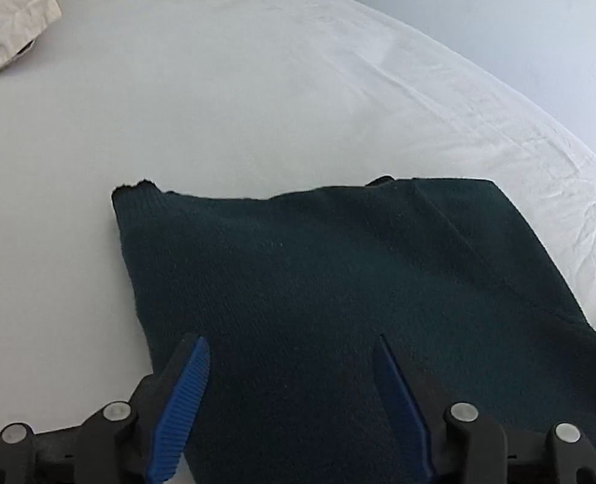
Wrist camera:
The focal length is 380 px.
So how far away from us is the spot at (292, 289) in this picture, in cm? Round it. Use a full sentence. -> The distance from the camera to the spot at (292, 289) is 17 centimetres.
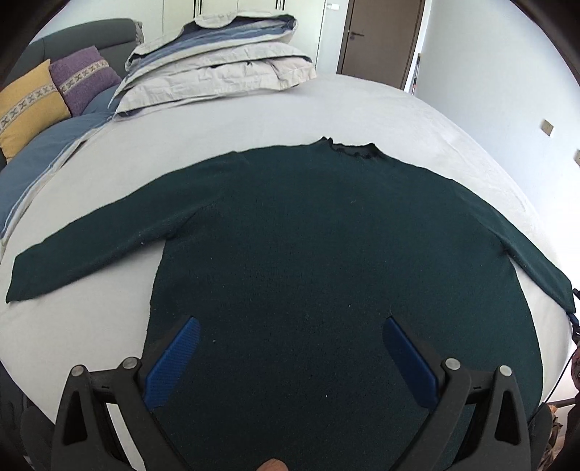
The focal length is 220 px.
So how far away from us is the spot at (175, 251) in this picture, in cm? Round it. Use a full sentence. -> The distance from the camera to the spot at (175, 251) is 20 centimetres.
